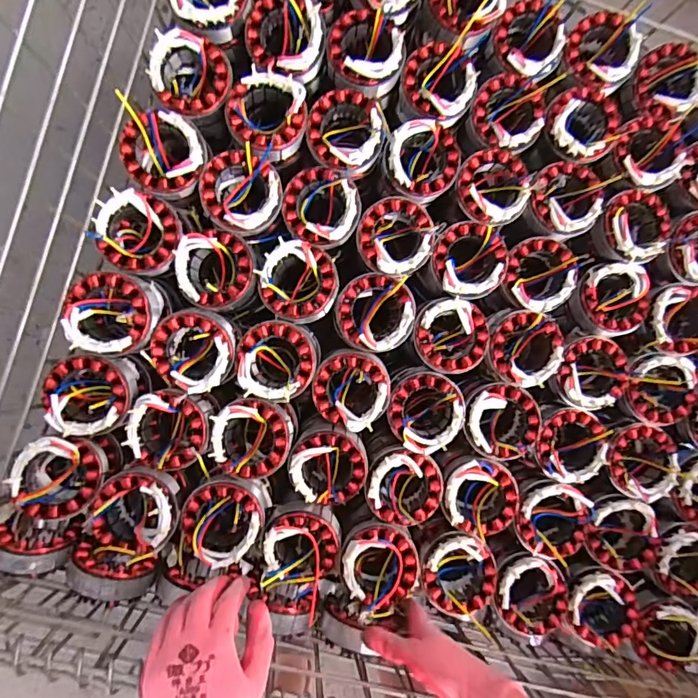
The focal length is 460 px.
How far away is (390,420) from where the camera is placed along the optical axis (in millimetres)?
525

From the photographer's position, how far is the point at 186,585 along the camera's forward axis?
47.1 cm

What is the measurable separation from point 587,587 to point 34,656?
55.5 cm

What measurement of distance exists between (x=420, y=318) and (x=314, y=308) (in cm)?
12.1

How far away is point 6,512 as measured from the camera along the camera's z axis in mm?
479

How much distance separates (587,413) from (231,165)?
49.6 cm

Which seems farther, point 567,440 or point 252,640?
point 567,440

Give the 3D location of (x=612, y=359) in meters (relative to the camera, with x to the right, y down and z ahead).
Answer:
(0.316, 0.013, 0.551)

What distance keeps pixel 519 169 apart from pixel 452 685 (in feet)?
1.741

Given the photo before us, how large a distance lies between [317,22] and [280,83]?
7.4 centimetres

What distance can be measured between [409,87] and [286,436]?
416 mm

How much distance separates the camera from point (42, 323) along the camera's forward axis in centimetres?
44.3

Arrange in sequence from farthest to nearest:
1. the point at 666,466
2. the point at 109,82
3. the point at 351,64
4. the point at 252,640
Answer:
1. the point at 666,466
2. the point at 351,64
3. the point at 109,82
4. the point at 252,640

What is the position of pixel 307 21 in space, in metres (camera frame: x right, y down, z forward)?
(-0.045, -0.359, 0.504)

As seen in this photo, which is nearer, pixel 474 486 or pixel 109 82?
pixel 109 82

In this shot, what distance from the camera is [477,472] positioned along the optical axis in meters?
0.520

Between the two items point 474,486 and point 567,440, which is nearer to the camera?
point 474,486

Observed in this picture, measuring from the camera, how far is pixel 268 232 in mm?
551

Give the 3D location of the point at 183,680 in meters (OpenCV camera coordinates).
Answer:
(-0.131, 0.263, 0.365)

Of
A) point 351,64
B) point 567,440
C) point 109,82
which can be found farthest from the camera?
point 567,440

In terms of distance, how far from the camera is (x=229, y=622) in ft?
1.293

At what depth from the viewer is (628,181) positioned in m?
0.548

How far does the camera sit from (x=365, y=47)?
546 mm
